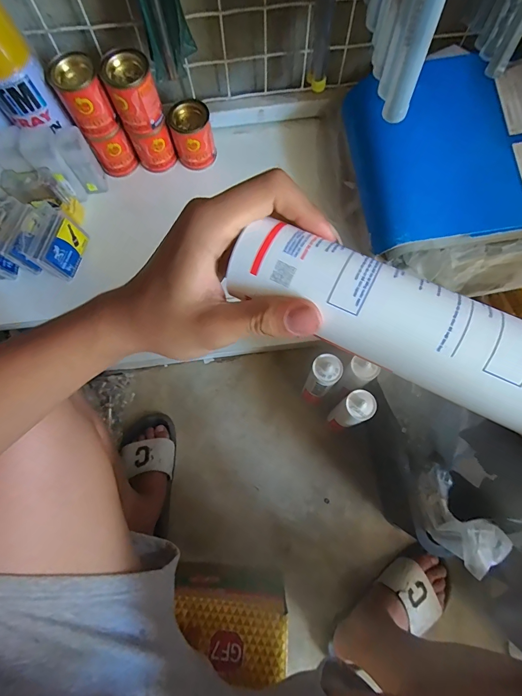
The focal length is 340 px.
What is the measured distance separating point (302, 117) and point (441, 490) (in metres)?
0.606

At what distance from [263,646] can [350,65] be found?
818 mm

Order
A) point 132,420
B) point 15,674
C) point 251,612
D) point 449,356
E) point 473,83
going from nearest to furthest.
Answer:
point 449,356, point 15,674, point 473,83, point 251,612, point 132,420

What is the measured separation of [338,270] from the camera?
16.5cm

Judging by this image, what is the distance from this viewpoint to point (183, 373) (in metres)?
0.801

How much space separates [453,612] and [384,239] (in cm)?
68.2

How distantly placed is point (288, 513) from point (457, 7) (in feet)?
2.653

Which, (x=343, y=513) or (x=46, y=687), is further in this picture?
(x=343, y=513)

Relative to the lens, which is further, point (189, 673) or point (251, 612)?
point (251, 612)

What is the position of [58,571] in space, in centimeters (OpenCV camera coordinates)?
(-17.7, 19.6, 30.1)

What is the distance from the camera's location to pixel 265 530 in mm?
700

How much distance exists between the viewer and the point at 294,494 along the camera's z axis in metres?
0.719

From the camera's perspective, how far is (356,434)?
0.722m

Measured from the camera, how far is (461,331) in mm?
152

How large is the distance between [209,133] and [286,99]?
0.138 meters

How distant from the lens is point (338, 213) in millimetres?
477

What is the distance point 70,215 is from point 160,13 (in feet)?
0.830

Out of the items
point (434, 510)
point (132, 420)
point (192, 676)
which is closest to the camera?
point (192, 676)

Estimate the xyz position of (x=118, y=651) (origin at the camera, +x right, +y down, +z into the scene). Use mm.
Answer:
(-134, 287, 326)

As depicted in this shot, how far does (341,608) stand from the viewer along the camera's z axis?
644 millimetres

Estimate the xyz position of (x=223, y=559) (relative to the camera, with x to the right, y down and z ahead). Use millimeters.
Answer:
(-75, 418, 682)

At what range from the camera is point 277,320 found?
168mm

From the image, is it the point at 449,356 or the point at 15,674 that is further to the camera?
the point at 15,674
